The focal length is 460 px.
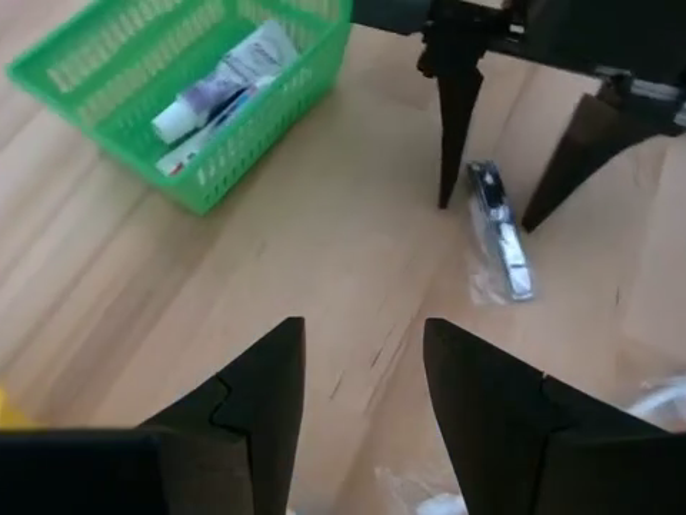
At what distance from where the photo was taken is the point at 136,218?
24.7 centimetres

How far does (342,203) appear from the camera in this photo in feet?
0.837

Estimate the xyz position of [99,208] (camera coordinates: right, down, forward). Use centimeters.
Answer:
(-13.4, -2.7, 24.8)

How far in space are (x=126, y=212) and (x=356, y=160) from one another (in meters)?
0.131

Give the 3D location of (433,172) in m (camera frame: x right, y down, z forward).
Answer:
(0.051, -0.048, 0.266)

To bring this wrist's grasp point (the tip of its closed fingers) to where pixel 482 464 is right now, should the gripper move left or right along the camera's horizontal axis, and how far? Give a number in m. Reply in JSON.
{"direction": "right", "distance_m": 0.017}

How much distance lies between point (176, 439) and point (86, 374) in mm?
207

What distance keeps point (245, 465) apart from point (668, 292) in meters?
0.257

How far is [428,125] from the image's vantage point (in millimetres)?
280

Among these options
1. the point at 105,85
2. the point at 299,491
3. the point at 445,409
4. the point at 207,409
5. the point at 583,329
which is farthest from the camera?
the point at 105,85

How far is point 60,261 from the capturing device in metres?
0.234

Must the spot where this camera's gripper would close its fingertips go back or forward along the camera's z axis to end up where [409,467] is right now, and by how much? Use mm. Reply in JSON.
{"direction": "forward", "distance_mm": 92}

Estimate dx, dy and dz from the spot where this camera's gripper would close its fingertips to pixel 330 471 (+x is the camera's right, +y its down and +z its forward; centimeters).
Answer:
(-1.1, 7.3, 9.0)

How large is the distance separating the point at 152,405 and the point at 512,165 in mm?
230

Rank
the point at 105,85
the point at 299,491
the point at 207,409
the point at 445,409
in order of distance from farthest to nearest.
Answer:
the point at 105,85 > the point at 299,491 > the point at 445,409 > the point at 207,409

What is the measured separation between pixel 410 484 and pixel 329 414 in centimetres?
4.5

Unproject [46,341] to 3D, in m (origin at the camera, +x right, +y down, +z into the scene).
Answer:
(-0.144, 0.040, 0.217)

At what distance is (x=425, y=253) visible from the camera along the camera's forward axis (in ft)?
0.803

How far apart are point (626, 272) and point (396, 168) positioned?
0.133 m

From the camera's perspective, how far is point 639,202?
0.263 metres

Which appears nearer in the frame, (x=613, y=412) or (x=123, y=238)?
(x=613, y=412)

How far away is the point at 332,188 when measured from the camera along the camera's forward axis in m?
0.259

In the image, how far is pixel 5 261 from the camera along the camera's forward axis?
23.3 centimetres

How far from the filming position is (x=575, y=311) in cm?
23.5

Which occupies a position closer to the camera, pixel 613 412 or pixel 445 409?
pixel 613 412

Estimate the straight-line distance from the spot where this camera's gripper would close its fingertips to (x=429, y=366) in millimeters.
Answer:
15
